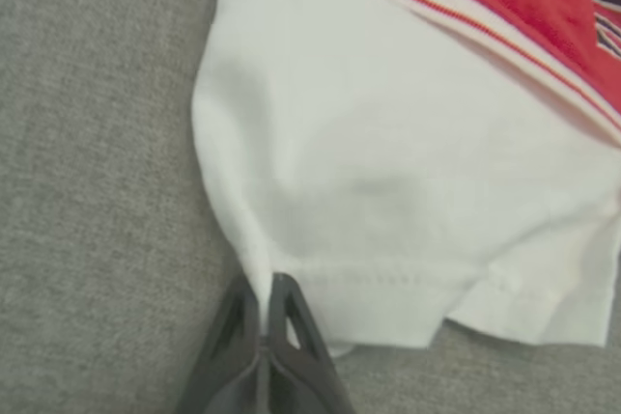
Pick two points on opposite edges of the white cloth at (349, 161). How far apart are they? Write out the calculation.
True span ≈ 11.5 cm
Edges: (201, 67), (607, 326)
Apparent span = √((607 - 201)² + (326 - 67)²) = 482 px
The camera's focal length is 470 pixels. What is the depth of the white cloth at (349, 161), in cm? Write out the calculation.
Depth = focal length · true span / apparent span = 470 · 11.5 / 482 = 11.2 cm
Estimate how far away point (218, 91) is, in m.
0.108
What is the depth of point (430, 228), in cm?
10.3
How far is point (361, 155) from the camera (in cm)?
10.6
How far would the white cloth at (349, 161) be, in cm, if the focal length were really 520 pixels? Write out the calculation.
Depth = focal length · true span / apparent span = 520 · 11.5 / 482 = 12.4 cm
